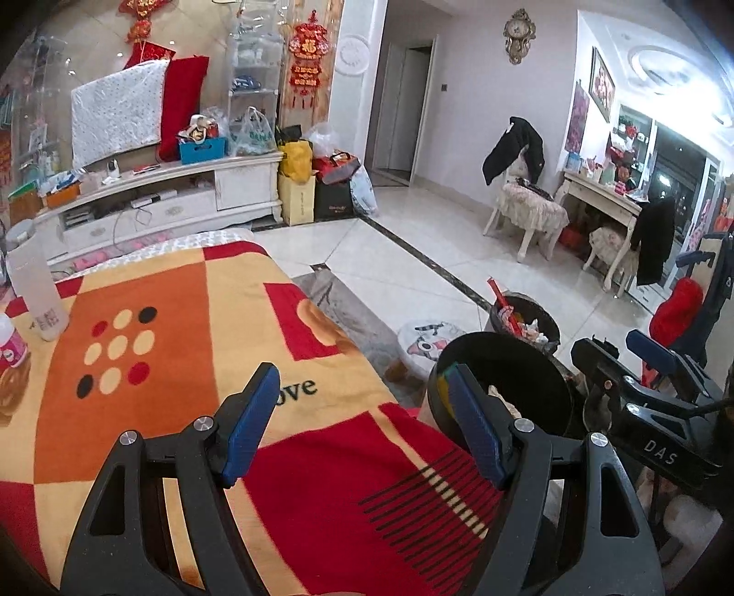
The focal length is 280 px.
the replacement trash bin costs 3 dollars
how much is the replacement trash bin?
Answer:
3 dollars
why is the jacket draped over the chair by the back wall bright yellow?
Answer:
it's actually black, not yellow.
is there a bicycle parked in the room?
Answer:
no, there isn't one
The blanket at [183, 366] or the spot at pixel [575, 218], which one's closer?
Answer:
the blanket at [183, 366]
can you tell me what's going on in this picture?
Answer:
a black gripper with blue pads is held over a colorful patterned cloth in a living room with a white cabinet, red hanging decorations and bins on a tiled floor.
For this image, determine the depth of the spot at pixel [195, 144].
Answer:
approximately 1197 mm
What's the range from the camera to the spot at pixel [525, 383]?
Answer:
approximately 364 mm
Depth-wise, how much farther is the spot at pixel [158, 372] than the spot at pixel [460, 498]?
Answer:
approximately 50 mm
